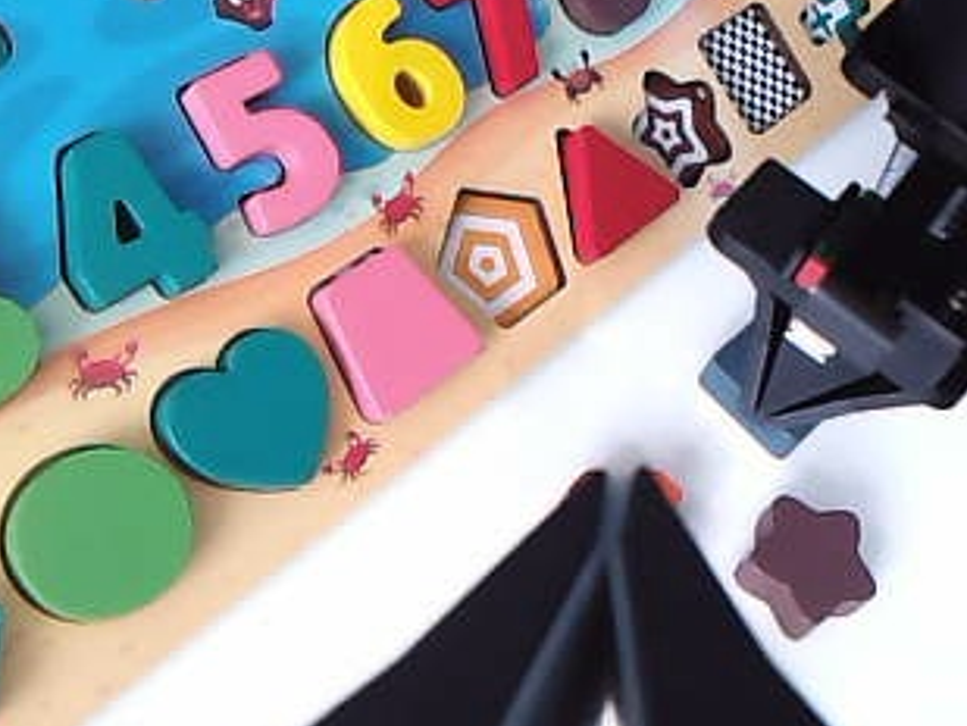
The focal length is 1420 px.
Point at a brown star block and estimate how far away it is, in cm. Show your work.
Position in the image: (802, 567)
Edge pixels: (761, 511), (855, 612)
Apparent span = √((855 - 761)² + (612 - 511)²) = 138 px
Actual span ≈ 3.5 cm
Depth = focal length × actual span / apparent span = 1420 × 3.5 / 138 = 36.0 cm
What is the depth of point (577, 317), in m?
0.383
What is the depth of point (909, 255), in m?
0.283
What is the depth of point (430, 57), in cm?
36.6
